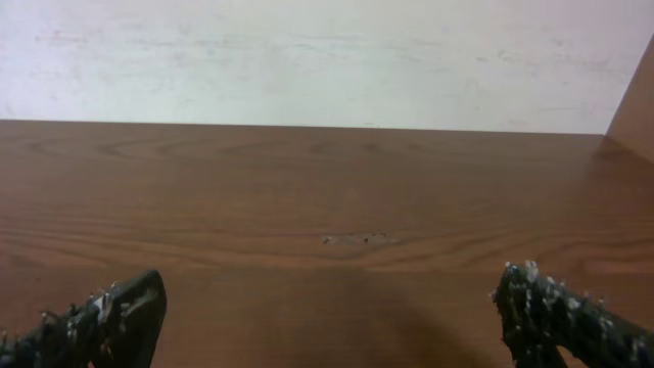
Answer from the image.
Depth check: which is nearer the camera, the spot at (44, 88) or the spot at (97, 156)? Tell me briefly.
That would be the spot at (97, 156).
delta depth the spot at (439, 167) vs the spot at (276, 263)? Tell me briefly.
Just about 0.17 meters.
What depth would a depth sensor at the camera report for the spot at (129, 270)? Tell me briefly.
Maybe 0.31 meters.
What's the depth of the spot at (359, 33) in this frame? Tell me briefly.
0.53 meters, roughly.
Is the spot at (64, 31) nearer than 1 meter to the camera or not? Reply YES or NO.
YES
